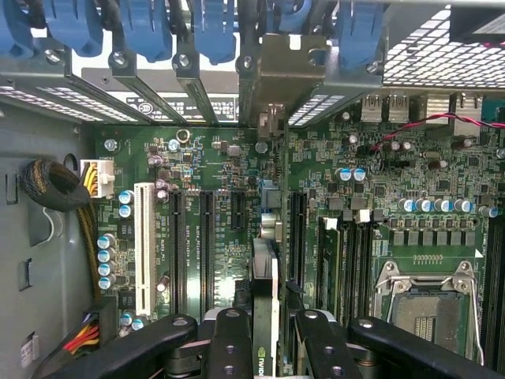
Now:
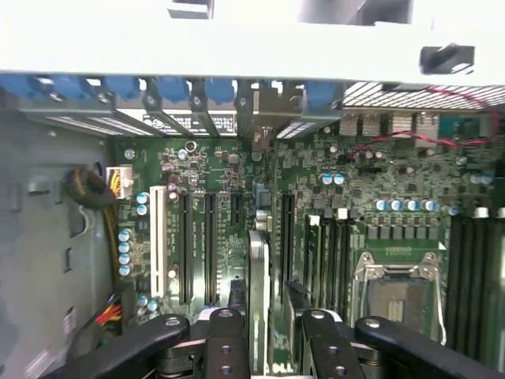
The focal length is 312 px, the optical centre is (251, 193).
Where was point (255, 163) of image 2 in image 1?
[259, 156]
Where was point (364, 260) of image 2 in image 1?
[388, 271]
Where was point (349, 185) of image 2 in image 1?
[370, 181]
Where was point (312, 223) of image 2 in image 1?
[328, 227]
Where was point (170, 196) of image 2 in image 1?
[159, 194]
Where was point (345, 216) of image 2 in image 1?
[367, 219]
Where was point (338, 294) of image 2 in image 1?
[357, 310]
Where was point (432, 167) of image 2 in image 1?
[467, 161]
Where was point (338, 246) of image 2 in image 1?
[358, 254]
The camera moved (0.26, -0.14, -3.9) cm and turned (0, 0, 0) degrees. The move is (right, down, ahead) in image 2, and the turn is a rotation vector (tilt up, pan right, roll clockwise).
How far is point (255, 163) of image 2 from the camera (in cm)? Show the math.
Match in image 1: (259, 156)
Lens distortion: small
Without the rotation = (259, 156) rotated by (0, 0, 0) degrees = (259, 156)
Shift in y = 156 - 163 = -7 px, too small to triangulate
Depth by eye ~ 25.0 cm
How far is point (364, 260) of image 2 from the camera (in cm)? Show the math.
Match in image 1: (388, 271)
Lens distortion: small
Without the rotation = (388, 271) rotated by (0, 0, 0) degrees = (388, 271)
Shift in x = 388 - 364 = 24 px
Pixels from centre = 388 - 251 = 137 px
Depth = (focal length * move right - pixels from centre * move ahead) / shift = (312 * 0.26 - 137 * (-3.9)) / 24 = (81.12 - (-534.3)) / 24 = 615.42 / 24 = 25.6 cm
